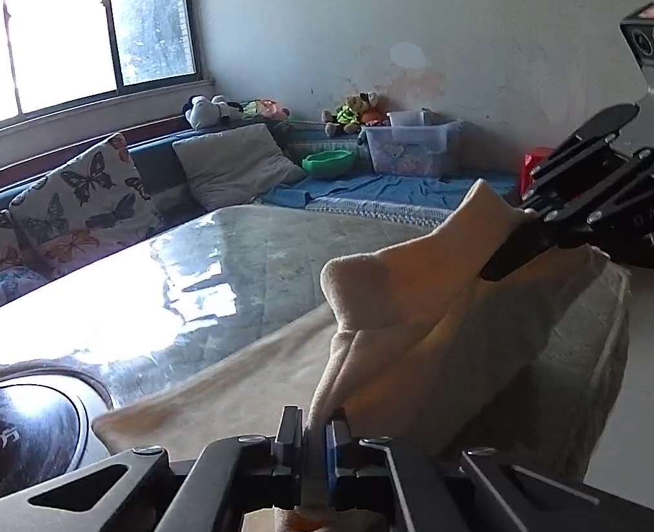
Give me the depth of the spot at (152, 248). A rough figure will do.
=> About 0.7 metres.
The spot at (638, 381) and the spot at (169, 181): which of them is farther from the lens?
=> The spot at (169, 181).
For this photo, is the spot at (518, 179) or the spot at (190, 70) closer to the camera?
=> The spot at (518, 179).
